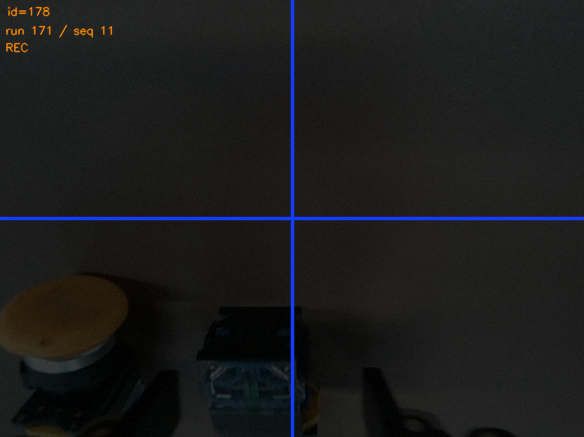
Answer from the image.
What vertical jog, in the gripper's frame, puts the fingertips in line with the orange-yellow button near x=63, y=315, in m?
up: 0.040 meters
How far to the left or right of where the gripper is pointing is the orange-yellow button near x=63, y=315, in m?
left: 0.067 meters
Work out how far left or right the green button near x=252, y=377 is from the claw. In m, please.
left: 0.004 meters
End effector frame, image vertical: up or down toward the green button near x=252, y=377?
up
